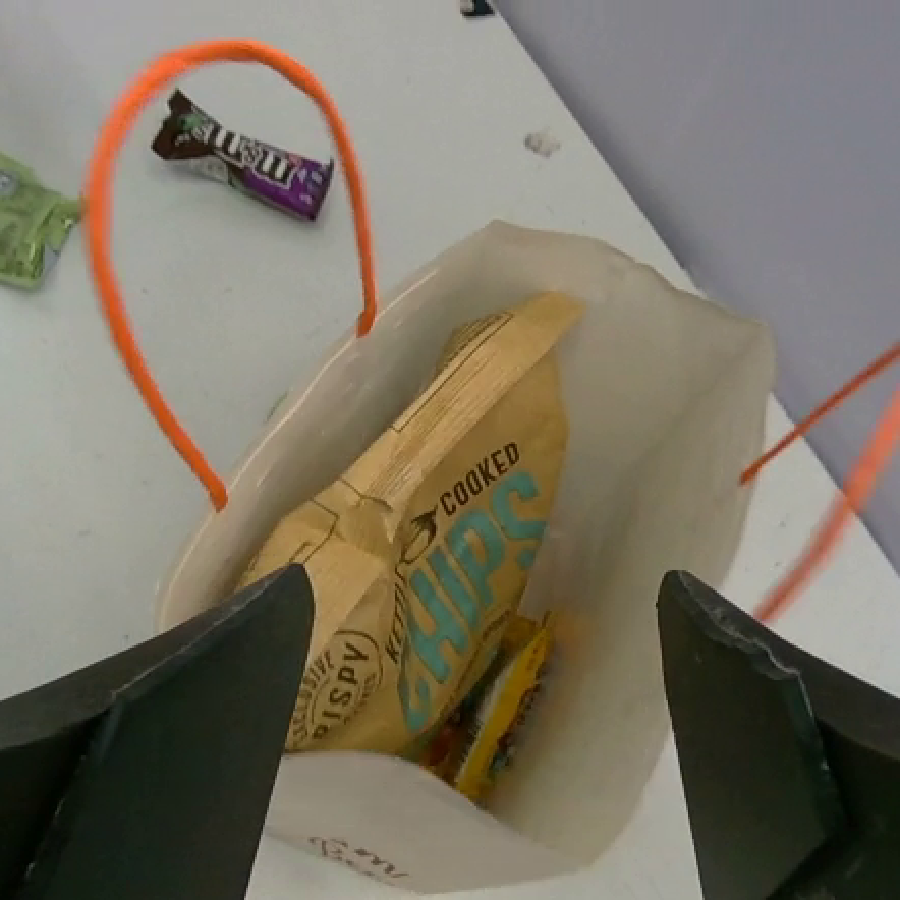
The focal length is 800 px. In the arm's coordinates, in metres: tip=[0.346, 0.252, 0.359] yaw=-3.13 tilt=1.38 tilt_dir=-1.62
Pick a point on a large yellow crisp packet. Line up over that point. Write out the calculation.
Large yellow crisp packet: pixel (457, 530)
Spot straight below the gripper: (377, 732)
Error right in the image ≈ 0.023 m
Error up in the image ≈ 0.077 m
Image right, in the arm's axes = (cos(yaw), sin(yaw)) = (cos(-3.13), sin(-3.13)) = (-1.000, -0.012)
Image up, in the arm's axes = (-sin(yaw), cos(yaw)) = (0.012, -1.000)
Move = error right * image right + error up * image up = 0.023 * (-1.000, -0.012) + 0.077 * (0.012, -1.000) = (-0.022, -0.077) m
New position = tip + move = (0.346, 0.252) + (-0.022, -0.077) = (0.324, 0.175) m
Length of the move = sqrt((-0.022)^2 + (-0.077)^2) = 0.080 m
Lined up already (within 0.02 m)? 0.080 >= 0.02, so no
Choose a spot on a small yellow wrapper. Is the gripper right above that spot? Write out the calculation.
Small yellow wrapper: pixel (510, 725)
Spot straight below the gripper: (377, 732)
Error right in the image ≈ 0.078 m
Error up in the image ≈ 0.029 m
Image right, in the arm's axes = (cos(yaw), sin(yaw)) = (cos(-3.13), sin(-3.13)) = (-1.000, -0.012)
Image up, in the arm's axes = (-sin(yaw), cos(yaw)) = (0.012, -1.000)
Move = error right * image right + error up * image up = 0.078 * (-1.000, -0.012) + 0.029 * (0.012, -1.000) = (-0.078, -0.030) m
New position = tip + move = (0.346, 0.252) + (-0.078, -0.030) = (0.268, 0.222) m
Length of the move = sqrt((-0.078)^2 + (-0.030)^2) = 0.084 m
Lined up (within 0.02 m)? 0.084 >= 0.02, so no
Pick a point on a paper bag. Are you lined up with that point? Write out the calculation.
Paper bag: pixel (681, 387)
Spot straight below the gripper: (377, 732)
Error right in the image ≈ 0.113 m
Error up in the image ≈ 0.147 m
Image right, in the arm's axes = (cos(yaw), sin(yaw)) = (cos(-3.13), sin(-3.13)) = (-1.000, -0.012)
Image up, in the arm's axes = (-sin(yaw), cos(yaw)) = (0.012, -1.000)
Move = error right * image right + error up * image up = 0.113 * (-1.000, -0.012) + 0.147 * (0.012, -1.000) = (-0.111, -0.148) m
New position = tip + move = (0.346, 0.252) + (-0.111, -0.148) = (0.235, 0.104) m
Length of the move = sqrt((-0.111)^2 + (-0.148)^2) = 0.185 m
Lined up (within 0.02 m)? 0.185 >= 0.02, so no
